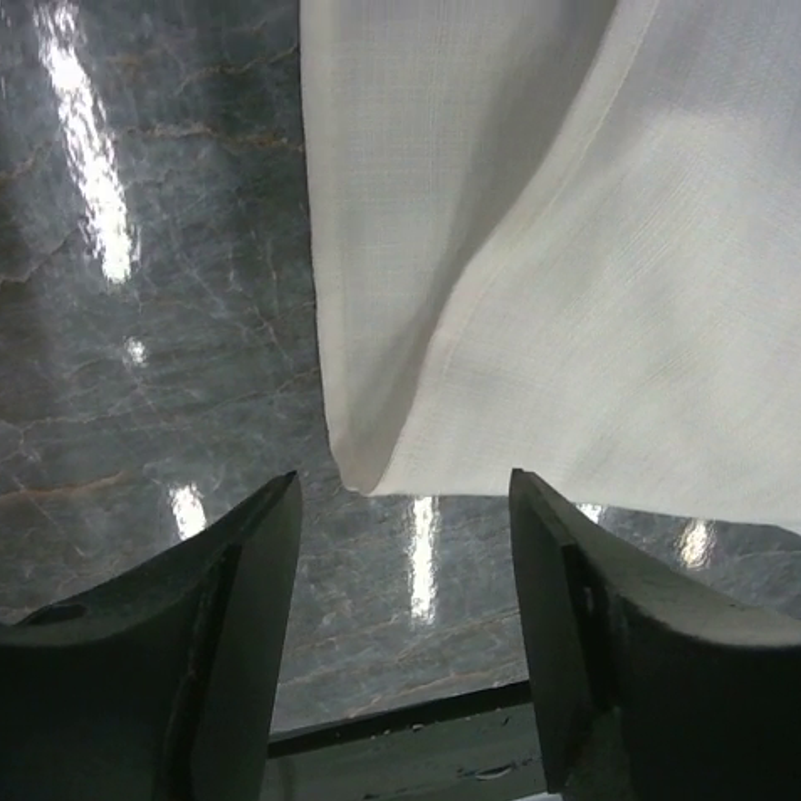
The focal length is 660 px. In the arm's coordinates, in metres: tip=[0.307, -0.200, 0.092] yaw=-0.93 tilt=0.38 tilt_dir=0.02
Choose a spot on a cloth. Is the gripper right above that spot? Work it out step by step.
Cloth: pixel (627, 239)
Spot straight below the gripper: (348, 331)
Gap right in the image: about 0.078 m
Gap up in the image: about 0.034 m
Image right, in the arm's axes = (cos(yaw), sin(yaw)) = (cos(-0.93), sin(-0.93)) = (0.598, -0.802)
Image up, in the arm's axes = (-sin(yaw), cos(yaw)) = (0.802, 0.598)
Move = gap right * image right + gap up * image up = 0.078 * (0.598, -0.802) + 0.034 * (0.802, 0.598) = (0.074, -0.042) m
New position = tip + move = (0.307, -0.200) + (0.074, -0.042) = (0.381, -0.242) m
Distance to move = sqrt(0.074^2 + (-0.042)^2) = 0.085 m
Lined up (within 0.02 m)? 0.085 >= 0.02, so no
